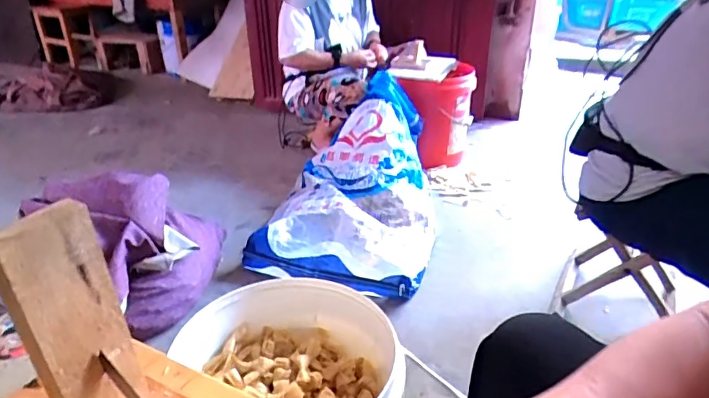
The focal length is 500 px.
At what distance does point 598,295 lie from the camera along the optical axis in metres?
1.20

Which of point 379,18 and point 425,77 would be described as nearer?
point 425,77

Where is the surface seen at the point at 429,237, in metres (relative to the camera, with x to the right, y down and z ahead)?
(0.218, 0.113, 1.438)

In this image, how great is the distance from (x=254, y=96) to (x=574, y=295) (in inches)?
78.03

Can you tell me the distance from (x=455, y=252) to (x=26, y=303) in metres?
1.24

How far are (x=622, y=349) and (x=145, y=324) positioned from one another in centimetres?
102.1

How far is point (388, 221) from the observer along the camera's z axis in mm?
1497

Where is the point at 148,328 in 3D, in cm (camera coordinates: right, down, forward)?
(-46.3, 29.2, 111.5)

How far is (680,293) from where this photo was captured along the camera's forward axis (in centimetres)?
121.8

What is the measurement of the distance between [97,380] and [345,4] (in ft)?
5.94

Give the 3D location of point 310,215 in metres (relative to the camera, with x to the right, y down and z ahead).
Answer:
(-0.120, 0.045, 1.346)

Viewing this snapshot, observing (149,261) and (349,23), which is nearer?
(149,261)

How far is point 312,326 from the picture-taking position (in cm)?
78.9

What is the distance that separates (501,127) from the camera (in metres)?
2.52

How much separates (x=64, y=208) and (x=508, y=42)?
2.60 meters

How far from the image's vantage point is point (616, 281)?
46.29 inches

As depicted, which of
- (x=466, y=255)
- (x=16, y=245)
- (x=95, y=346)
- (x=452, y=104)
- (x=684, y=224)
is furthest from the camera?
(x=452, y=104)

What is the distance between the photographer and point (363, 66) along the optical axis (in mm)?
1984

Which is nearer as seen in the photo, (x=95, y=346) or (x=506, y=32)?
(x=95, y=346)

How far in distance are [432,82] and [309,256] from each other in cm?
90.4

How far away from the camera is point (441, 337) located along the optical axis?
114.2cm

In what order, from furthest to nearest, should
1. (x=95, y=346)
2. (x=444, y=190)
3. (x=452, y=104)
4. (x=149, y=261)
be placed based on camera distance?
(x=452, y=104), (x=444, y=190), (x=149, y=261), (x=95, y=346)

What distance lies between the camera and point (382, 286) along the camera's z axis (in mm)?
1245
